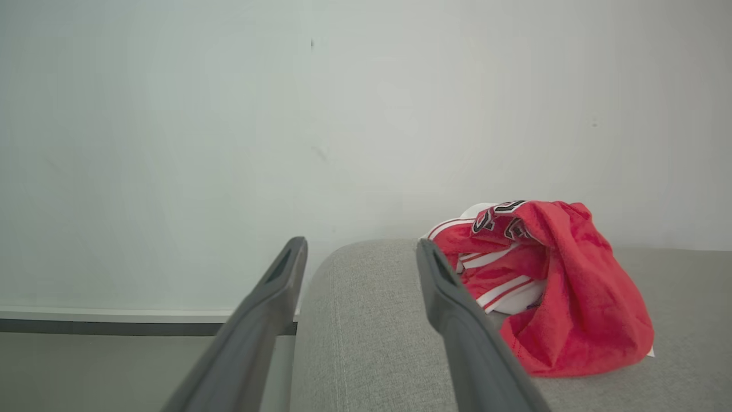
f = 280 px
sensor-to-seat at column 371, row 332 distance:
10.2 inches.
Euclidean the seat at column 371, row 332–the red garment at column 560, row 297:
6.3 inches.
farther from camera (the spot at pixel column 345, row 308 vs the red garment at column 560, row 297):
The spot at pixel column 345, row 308.
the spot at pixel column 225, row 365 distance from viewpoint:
2.4 inches.
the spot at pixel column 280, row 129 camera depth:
17.8 inches.
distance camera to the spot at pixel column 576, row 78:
18.9 inches.
